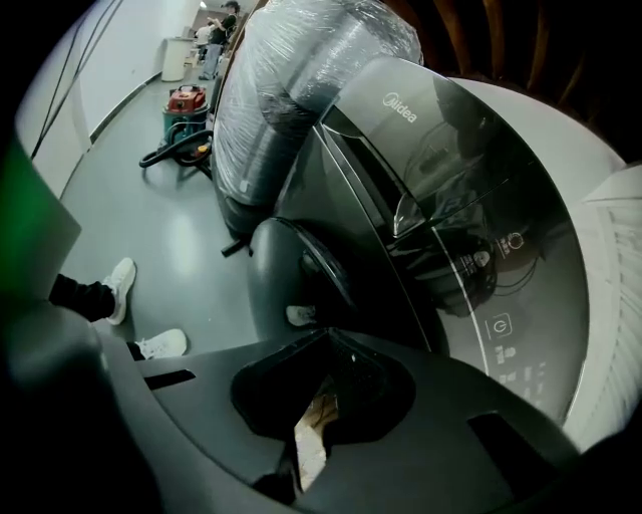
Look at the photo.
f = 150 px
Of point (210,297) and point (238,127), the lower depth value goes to point (238,127).
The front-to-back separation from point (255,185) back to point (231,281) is 12.5 centimeters.
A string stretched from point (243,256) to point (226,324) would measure 33.4 centimeters.
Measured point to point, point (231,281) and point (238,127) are 62.5 centimeters apart.
